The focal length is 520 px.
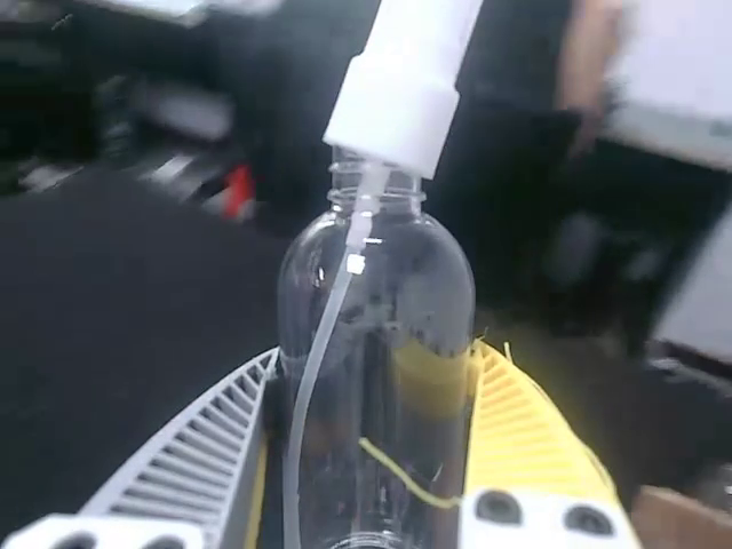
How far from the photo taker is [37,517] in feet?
0.75

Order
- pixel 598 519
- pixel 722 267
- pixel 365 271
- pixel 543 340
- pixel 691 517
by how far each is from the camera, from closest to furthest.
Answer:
pixel 598 519 → pixel 365 271 → pixel 691 517 → pixel 543 340 → pixel 722 267

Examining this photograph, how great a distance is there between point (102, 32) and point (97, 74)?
12.2 cm

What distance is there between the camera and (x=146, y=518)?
0.253 ft

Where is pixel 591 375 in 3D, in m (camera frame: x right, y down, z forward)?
(0.181, 0.081, 0.396)

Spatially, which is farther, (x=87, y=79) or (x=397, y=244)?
(x=87, y=79)

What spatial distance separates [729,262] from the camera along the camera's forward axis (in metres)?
1.52

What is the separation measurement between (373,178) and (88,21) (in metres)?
1.77

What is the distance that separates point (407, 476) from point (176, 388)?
235 mm

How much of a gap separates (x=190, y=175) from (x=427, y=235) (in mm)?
1685

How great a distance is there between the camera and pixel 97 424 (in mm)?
277

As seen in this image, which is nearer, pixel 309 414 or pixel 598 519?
pixel 598 519

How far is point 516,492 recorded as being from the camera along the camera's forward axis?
0.08 meters

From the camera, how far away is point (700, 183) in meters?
1.24

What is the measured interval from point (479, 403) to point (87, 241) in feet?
1.30

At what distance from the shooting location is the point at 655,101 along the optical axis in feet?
5.05

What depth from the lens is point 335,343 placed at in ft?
0.34

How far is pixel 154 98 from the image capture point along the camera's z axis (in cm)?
164.7

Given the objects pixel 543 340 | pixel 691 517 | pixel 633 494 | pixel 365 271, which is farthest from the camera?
pixel 543 340

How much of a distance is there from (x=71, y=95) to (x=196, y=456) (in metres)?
1.73

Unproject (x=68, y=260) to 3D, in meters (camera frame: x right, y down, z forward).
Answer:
(-0.215, -0.006, 0.394)

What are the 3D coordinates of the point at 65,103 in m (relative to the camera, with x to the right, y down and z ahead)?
(-0.842, -0.483, 1.528)
